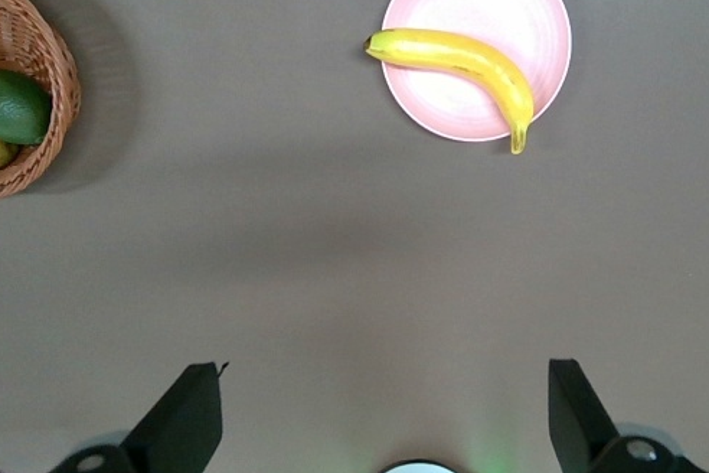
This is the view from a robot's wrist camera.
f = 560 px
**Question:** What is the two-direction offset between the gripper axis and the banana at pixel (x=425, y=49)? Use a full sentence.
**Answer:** The alignment correction needed for the banana at pixel (x=425, y=49) in the tool frame is 1.9 cm right and 13.1 cm up.

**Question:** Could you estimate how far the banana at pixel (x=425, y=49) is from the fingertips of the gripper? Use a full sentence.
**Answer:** From the fingertips, the distance to the banana at pixel (x=425, y=49) comes to 42.7 cm.

